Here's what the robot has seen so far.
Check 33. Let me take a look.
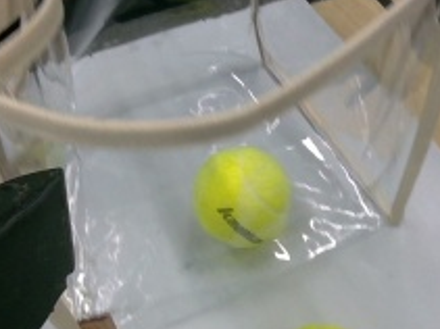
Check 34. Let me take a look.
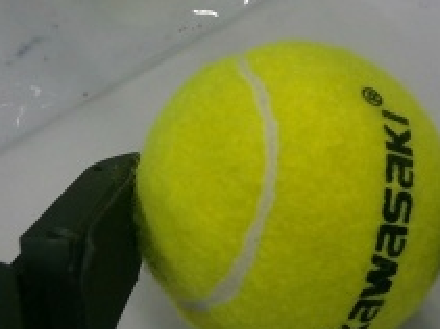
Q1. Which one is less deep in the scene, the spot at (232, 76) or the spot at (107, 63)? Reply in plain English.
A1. The spot at (232, 76).

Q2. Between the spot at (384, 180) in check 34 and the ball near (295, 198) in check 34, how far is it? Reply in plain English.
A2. I'd say 0.014m.

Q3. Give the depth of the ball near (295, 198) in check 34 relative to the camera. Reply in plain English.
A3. That's 0.066m.

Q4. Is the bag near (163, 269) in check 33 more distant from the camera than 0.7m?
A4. no

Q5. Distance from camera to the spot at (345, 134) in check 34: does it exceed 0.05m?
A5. yes

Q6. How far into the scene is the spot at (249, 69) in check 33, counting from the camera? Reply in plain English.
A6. 0.446m or so.

